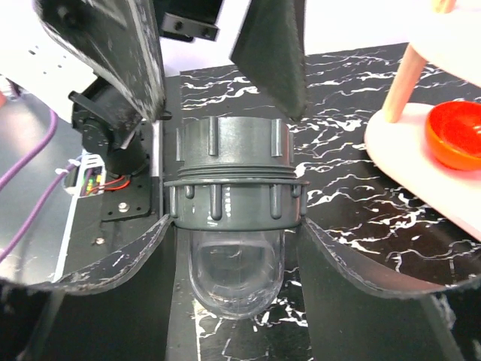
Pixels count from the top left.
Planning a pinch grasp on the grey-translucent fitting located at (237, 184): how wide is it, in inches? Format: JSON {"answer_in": 2.0}
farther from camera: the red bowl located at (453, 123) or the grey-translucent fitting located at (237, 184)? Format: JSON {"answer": "red bowl"}
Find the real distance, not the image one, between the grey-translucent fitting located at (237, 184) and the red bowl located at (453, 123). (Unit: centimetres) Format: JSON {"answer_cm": 42.0}
